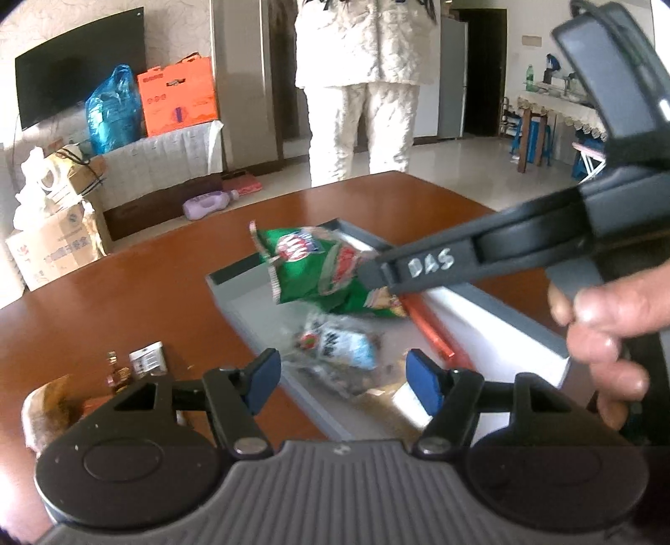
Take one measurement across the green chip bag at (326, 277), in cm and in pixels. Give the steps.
Physical size ≈ 6.8 cm
Edges: (324, 310), (330, 231)
Size in the image = √((330 − 324)² + (310 − 231)²) = 79 px
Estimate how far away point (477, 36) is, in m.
3.05
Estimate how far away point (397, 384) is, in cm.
19.8
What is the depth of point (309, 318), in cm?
24.8
